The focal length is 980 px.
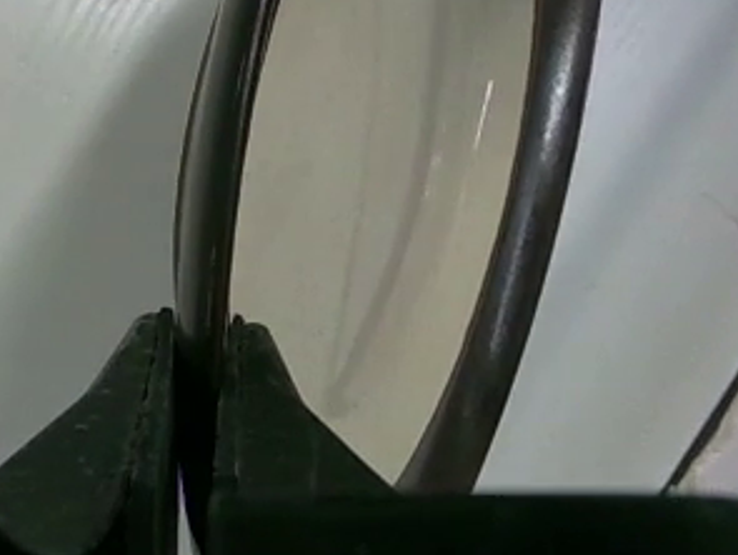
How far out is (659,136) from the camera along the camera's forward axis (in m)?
0.392

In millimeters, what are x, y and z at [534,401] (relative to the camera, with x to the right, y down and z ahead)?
(63, 48, 393)

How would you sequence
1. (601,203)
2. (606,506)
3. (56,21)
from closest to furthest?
(606,506) → (56,21) → (601,203)

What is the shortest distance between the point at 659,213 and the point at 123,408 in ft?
1.073

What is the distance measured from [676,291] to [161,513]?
34.3cm

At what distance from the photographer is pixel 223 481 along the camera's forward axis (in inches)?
3.38

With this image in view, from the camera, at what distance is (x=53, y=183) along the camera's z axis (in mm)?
326

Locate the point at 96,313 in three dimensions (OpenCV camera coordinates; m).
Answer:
(-0.096, 0.013, 0.337)

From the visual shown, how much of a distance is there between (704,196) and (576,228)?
5.6 centimetres

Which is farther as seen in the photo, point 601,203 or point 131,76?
point 601,203

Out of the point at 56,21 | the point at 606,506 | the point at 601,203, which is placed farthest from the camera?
the point at 601,203

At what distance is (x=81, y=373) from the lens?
338 millimetres

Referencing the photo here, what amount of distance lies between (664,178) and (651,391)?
0.085m

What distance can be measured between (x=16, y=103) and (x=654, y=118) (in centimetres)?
24.0

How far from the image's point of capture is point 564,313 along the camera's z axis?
39.1cm

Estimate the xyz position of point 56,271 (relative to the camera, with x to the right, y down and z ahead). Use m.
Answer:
(-0.108, -0.002, 0.330)

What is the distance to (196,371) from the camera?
126mm

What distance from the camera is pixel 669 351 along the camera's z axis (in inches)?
16.05

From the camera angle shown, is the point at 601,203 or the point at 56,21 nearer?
the point at 56,21

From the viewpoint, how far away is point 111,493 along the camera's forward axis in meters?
0.082

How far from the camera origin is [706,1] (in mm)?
390

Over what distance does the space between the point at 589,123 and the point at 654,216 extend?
46 mm
